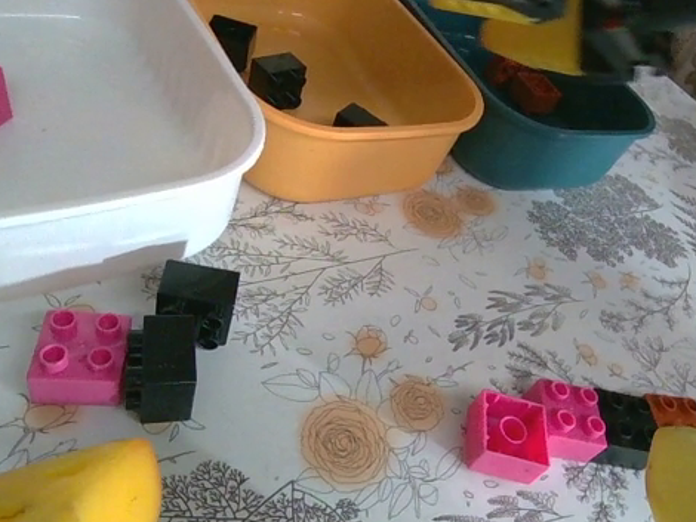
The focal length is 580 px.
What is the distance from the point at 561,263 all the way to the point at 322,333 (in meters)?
0.184

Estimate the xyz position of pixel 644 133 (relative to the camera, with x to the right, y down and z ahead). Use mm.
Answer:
(215, -92, 400)

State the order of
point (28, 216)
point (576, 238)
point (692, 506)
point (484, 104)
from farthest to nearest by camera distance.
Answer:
point (576, 238) → point (484, 104) → point (28, 216) → point (692, 506)

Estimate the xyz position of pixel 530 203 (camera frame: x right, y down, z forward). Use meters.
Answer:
(0.135, -0.043, 0.416)

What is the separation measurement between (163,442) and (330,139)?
0.159 m

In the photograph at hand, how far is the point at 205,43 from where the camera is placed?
0.306 meters

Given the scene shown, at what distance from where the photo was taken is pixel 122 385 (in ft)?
0.763

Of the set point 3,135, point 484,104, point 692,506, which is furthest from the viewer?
point 484,104

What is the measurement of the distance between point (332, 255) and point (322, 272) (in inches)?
0.61

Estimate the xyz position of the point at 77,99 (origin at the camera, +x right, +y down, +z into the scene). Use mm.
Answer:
(-157, -94, 346)

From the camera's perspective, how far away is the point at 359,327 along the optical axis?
297 mm

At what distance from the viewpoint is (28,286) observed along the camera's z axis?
0.814ft

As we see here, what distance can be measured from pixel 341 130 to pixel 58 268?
0.467ft

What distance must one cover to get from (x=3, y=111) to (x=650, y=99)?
61.2 cm

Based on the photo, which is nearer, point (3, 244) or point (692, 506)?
point (692, 506)

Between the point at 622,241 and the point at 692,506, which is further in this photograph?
the point at 622,241

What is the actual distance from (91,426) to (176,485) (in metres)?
0.041

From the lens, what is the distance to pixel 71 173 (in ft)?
1.009

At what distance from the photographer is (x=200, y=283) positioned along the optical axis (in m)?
0.250

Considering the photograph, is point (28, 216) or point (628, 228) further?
point (628, 228)

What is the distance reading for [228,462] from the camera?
0.234 metres

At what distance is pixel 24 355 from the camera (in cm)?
24.1

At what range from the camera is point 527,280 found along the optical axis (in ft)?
1.171
